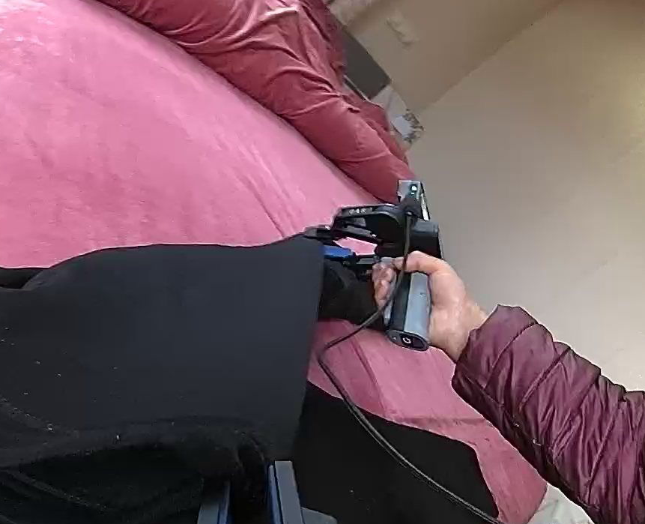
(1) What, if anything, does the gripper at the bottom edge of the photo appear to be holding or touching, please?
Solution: Black fabric
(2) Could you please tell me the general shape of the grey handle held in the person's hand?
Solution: Roughly cylindrical
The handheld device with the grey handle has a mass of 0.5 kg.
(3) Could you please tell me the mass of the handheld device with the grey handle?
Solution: 0.5 kg
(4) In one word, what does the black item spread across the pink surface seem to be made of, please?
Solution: Fabric
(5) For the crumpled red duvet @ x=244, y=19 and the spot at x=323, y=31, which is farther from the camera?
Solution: That's the spot at x=323, y=31.
